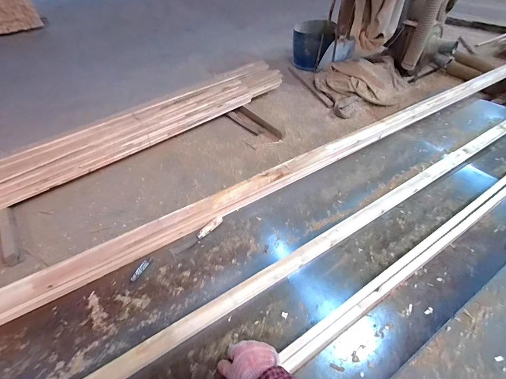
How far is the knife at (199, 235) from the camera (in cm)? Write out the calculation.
Opposite edges: (172, 254), (223, 218)
Physical size across the view ≈ 19.1 cm
Size in pixels = √((223 - 172)² + (254 - 218)²) = 62 px
Focal length ≈ 270 px
Distance from the camera = focal length × physical size / size in pixels = 270 × 19.1 / 62 = 83.2 cm
